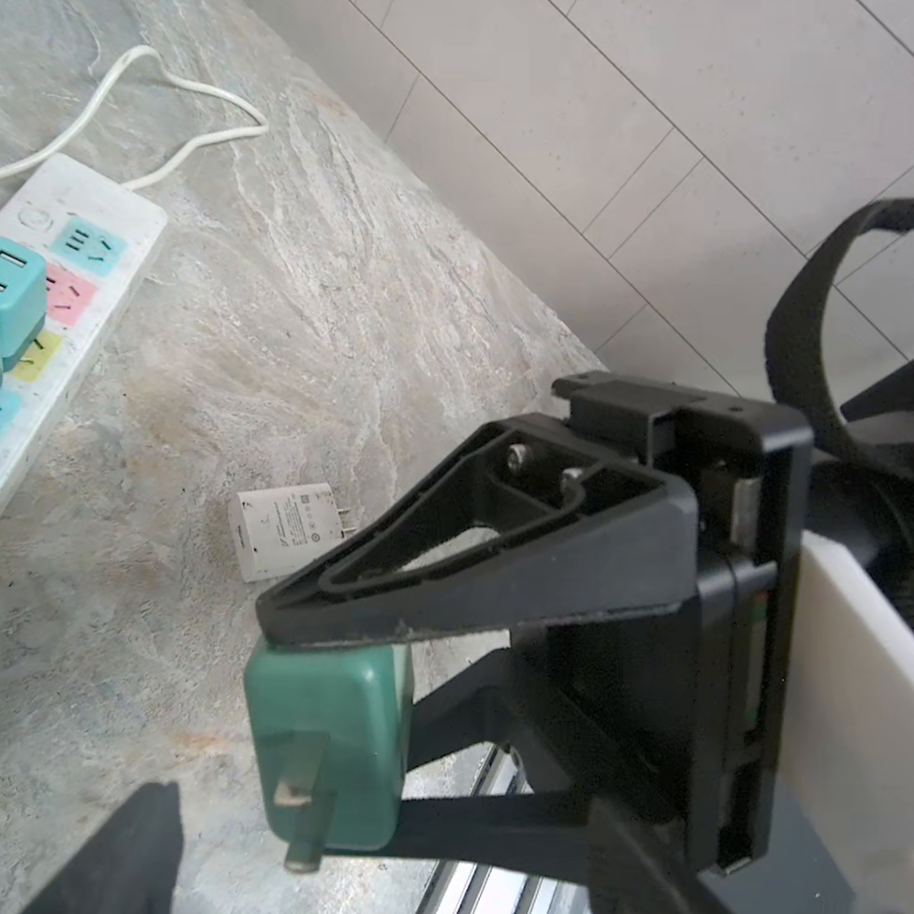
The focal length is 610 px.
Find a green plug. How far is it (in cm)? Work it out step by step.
Position in the image: (331, 731)
Edge pixels: (256, 754), (404, 761)
Size in pixels = √((404 − 256)² + (761 − 754)²) = 148 px
True size ≈ 3.0 cm
Distance from the camera = focal length × true size ÷ size in pixels = 610 × 3.0 ÷ 148 = 12.4 cm
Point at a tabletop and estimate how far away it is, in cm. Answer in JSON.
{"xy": [294, 257], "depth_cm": 49.3}
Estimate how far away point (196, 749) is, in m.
0.29
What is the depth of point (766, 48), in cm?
49.9
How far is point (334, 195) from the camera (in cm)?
55.5
